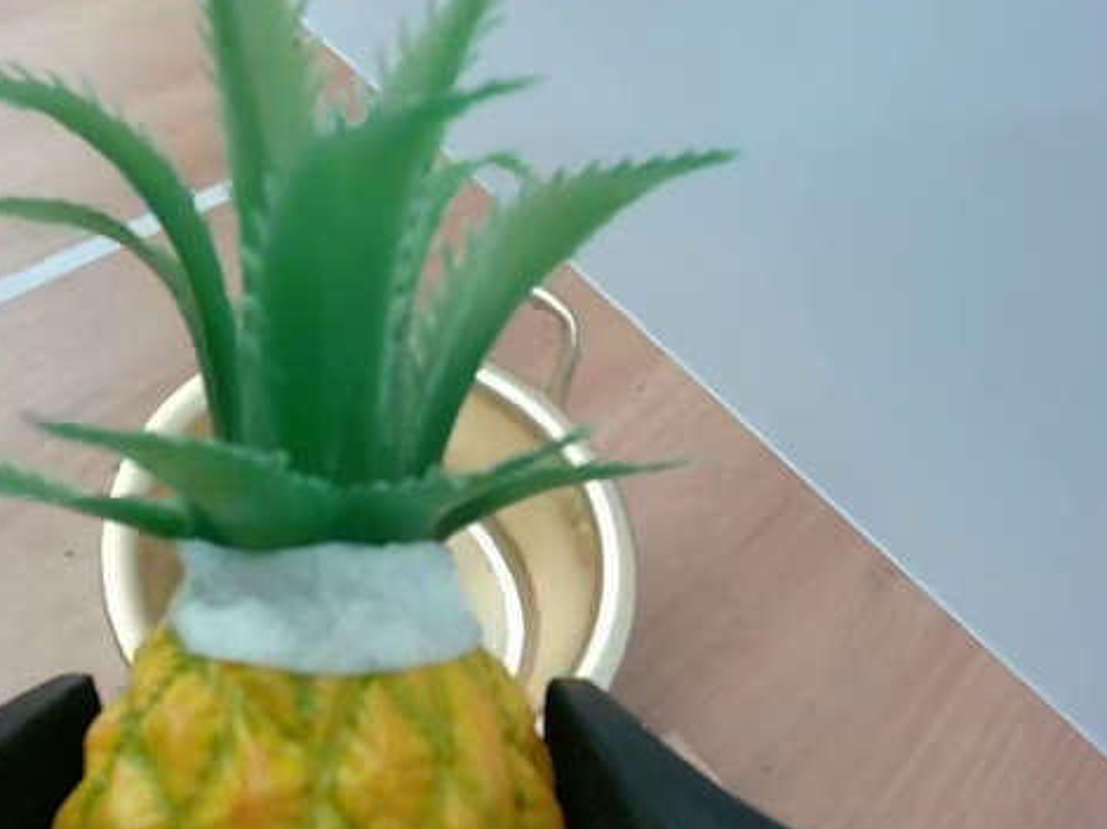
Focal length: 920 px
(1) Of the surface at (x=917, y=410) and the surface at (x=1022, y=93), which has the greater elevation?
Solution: The surface at (x=1022, y=93) is higher.
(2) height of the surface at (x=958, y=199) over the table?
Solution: Its height is 14.5 cm.
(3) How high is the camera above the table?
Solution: It's 32.2 cm up.
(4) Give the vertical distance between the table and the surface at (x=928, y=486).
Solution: Its height is 4.5 cm.
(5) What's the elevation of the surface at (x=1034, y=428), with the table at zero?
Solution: Its height is 9.6 cm.
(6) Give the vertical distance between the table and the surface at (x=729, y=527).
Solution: Its height is 0.0 cm.
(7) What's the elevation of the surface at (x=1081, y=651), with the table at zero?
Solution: Its height is 3.4 cm.
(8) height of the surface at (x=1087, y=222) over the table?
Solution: Its height is 16.2 cm.
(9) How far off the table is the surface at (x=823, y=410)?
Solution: It's 3.8 cm up.
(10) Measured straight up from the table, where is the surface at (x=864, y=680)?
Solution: Its height is 0.0 cm.
